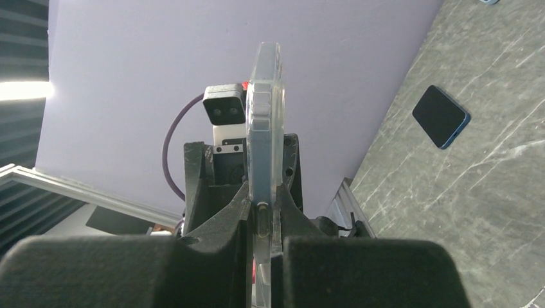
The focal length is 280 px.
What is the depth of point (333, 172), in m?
0.821
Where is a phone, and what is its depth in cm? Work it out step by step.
Location: (441, 117)
Edges: (425, 131), (453, 99)
Span in pixels = sqrt((453 - 425)^2 + (131 - 99)^2) = 43 px
Actual span: about 7.2 cm
Depth = focal length * actual span / span in pixels = 280 * 7.2 / 43 = 46.9 cm
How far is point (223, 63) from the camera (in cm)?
71.6
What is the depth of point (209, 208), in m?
0.288
